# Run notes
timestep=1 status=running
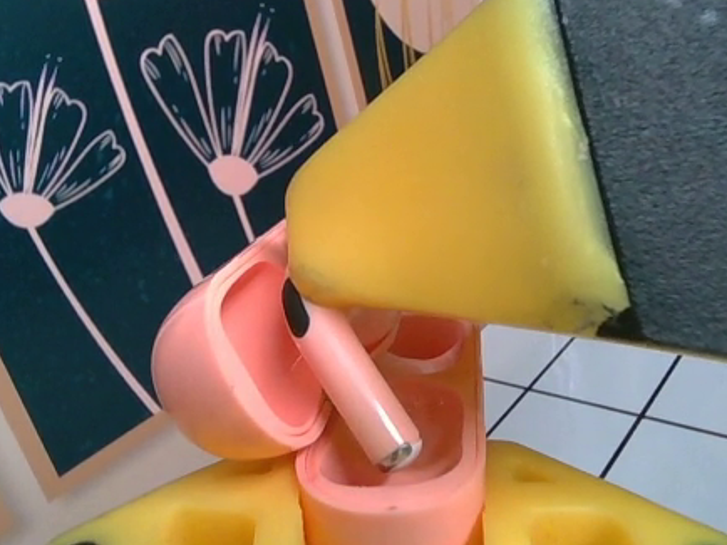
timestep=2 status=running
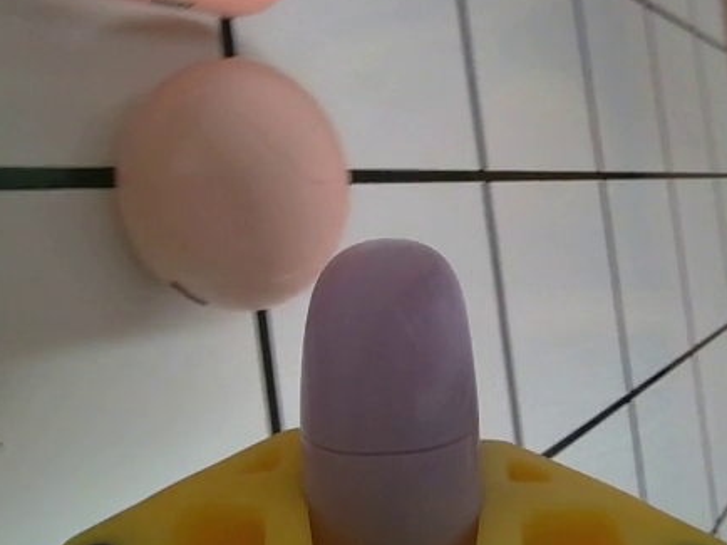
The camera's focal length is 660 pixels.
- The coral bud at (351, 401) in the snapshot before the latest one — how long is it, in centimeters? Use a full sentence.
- At its longest, the coral bud at (351, 401) in the snapshot before the latest one measures roughly 2.5 centimetres.
